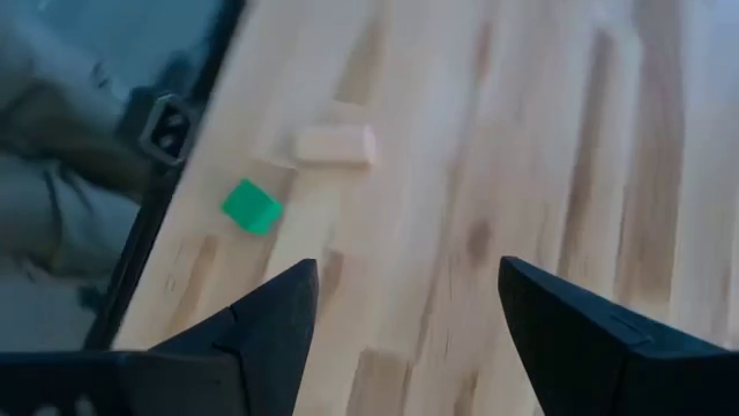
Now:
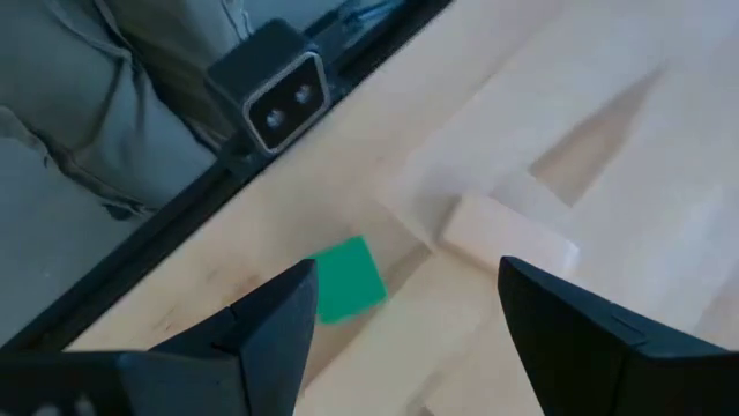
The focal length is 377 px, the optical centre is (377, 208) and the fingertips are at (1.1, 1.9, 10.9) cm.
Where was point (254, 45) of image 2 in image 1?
[135, 99]
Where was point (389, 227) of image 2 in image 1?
[265, 167]
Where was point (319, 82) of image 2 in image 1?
[180, 111]
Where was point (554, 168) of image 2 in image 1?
[347, 88]
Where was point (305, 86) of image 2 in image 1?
[175, 115]
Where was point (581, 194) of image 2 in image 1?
[367, 95]
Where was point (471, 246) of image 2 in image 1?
[314, 156]
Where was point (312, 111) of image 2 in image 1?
[188, 127]
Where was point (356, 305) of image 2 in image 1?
[263, 217]
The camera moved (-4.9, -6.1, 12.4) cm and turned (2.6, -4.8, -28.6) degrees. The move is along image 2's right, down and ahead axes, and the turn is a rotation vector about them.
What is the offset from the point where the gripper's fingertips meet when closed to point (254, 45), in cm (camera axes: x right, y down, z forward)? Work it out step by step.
In image 1: (135, 99)
Lens distortion: small, but the shift is too small to rely on once the turn is undone
Depth ≈ 16.2 cm
Right of the camera = (x - centre x) × depth / focal length = (254 - 377) × 16.2 / 377 = -5.3 cm
Down from the camera = (y - centre y) × depth / focal length = (45 - 208) × 16.2 / 377 = -7.0 cm
Offset = (right, down, depth) - fingertips = (-5.3, -7.0, 16.2) - (1.1, 1.9, 10.9) = (-6.4, -8.9, 5.3) cm
Is that point where the fingertips would close? no
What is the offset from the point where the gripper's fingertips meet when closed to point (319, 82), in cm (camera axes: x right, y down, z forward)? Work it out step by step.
In image 1: (180, 111)
Lens distortion: small, but the shift is too small to rely on once the turn is undone
Depth ≈ 18.0 cm
Right of the camera = (x - centre x) × depth / focal length = (319 - 377) × 18.0 / 377 = -2.8 cm
Down from the camera = (y - centre y) × depth / focal length = (82 - 208) × 18.0 / 377 = -6.0 cm
Offset = (right, down, depth) - fingertips = (-2.8, -6.0, 18.0) - (1.1, 1.9, 10.9) = (-3.9, -7.9, 7.1) cm
Is that point where the fingertips would close? no
